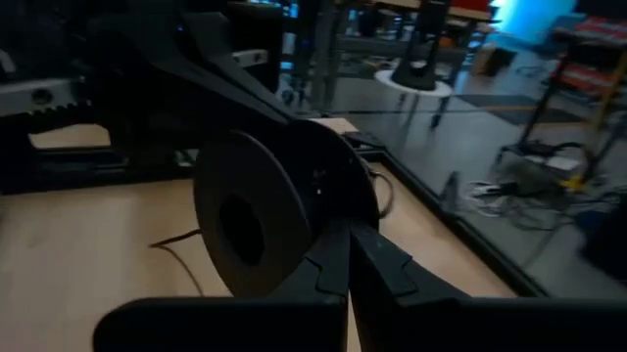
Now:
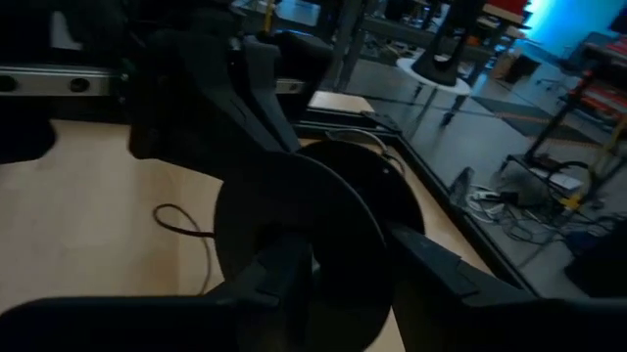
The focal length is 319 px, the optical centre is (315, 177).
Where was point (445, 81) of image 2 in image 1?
[425, 86]
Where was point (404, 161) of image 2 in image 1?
[392, 176]
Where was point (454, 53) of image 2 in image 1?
[429, 57]
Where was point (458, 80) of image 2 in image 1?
[438, 83]
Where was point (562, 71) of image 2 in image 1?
[539, 57]
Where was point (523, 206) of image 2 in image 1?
[525, 195]
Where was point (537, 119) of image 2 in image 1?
[524, 107]
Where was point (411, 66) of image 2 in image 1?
[390, 77]
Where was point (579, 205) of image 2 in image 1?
[581, 185]
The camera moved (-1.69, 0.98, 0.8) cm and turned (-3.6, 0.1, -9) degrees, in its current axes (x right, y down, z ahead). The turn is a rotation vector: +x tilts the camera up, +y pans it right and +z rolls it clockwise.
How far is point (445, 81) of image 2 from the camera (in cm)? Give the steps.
In image 1: (425, 86)
Lens distortion: small
Without the rotation = (425, 86) rotated by (3.6, -0.1, 9) degrees = (441, 83)
Parallax in x = 441 - 445 = -4 px, too small to triangulate
Estimated depth: about 157.0 cm
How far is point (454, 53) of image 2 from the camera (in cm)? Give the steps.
In image 1: (429, 57)
Lens distortion: small
Without the rotation = (429, 57) rotated by (3.6, -0.1, 9) degrees = (451, 54)
Parallax in x = 451 - 454 = -3 px, too small to triangulate
Estimated depth: about 160.5 cm
